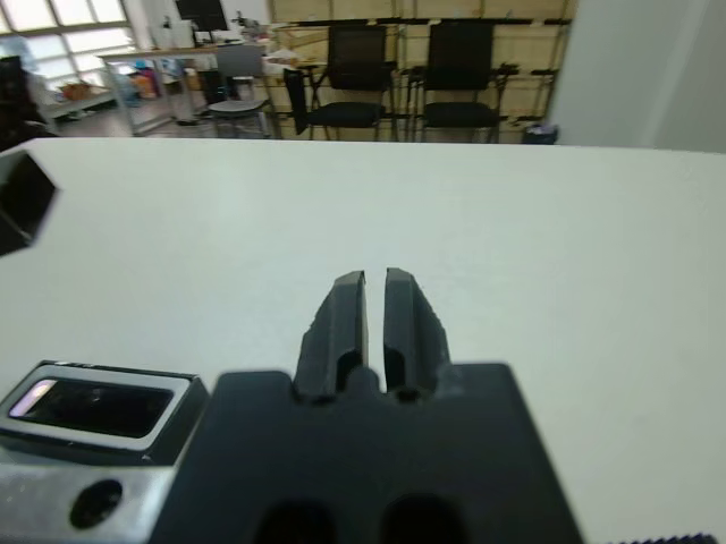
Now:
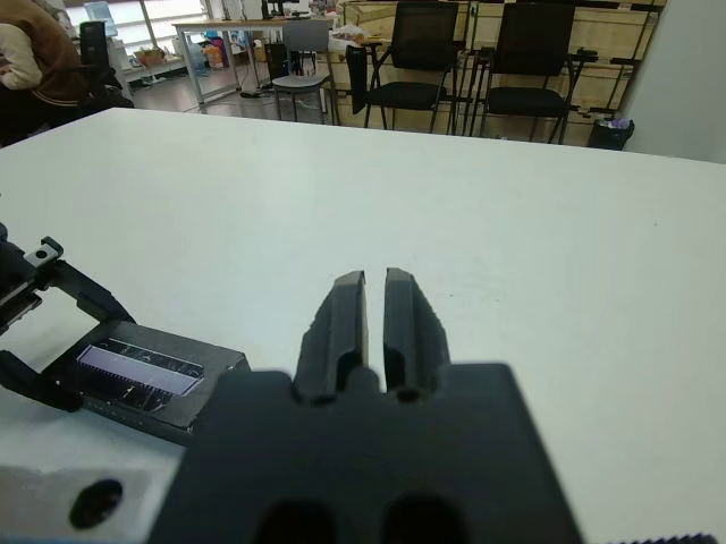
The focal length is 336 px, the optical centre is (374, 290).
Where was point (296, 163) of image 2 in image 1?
[246, 178]
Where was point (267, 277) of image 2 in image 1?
[228, 291]
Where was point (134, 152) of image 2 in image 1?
[65, 181]
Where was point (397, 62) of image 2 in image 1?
[335, 84]
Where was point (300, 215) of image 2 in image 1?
[256, 227]
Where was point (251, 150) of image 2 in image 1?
[195, 169]
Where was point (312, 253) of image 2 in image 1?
[274, 262]
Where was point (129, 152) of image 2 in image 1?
[60, 181]
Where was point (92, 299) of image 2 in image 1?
moved
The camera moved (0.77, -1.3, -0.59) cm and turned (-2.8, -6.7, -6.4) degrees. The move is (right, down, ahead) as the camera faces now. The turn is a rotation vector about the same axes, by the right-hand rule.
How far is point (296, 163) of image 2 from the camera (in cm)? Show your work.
In image 1: (246, 178)
Lens distortion: small
Without the rotation = (246, 178) rotated by (2.8, 6.7, 6.4) degrees = (301, 152)
Shift in y = 152 - 163 = -11 px
Pixels from centre = 152 - 290 = -138 px
Depth = (focal length * move down - pixels from centre * move ahead) / shift = (336 * (-1.3) - (-138) * (-0.59)) / (-11) = (-436.8 - 81.42) / (-11) = -518.22 / (-11) = 47.1 cm
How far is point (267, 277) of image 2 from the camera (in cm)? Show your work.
In image 1: (228, 291)
Lens distortion: small
Without the rotation = (228, 291) rotated by (2.8, 6.7, 6.4) degrees = (274, 261)
Shift in y = 261 - 277 = -16 px
Pixels from centre = 261 - 290 = -29 px
Depth = (focal length * move down - pixels from centre * move ahead) / shift = (336 * (-1.3) - (-29) * (-0.59)) / (-16) = (-436.8 - 17.11) / (-16) = -453.91 / (-16) = 28.4 cm
